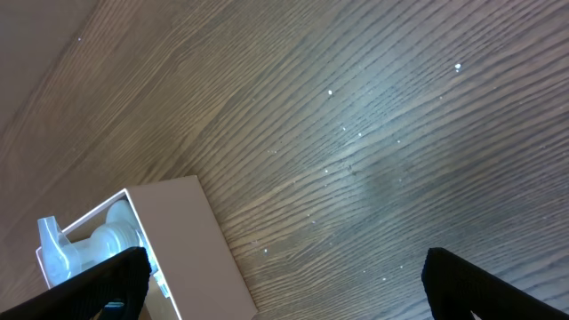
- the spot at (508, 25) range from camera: 235 mm.
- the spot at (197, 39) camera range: 358 mm.
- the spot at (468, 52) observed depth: 247 mm.
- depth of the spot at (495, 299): 63 mm.
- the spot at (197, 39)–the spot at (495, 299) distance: 377 mm.
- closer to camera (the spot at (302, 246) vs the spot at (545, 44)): The spot at (545, 44).
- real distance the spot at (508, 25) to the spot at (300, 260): 293 mm.
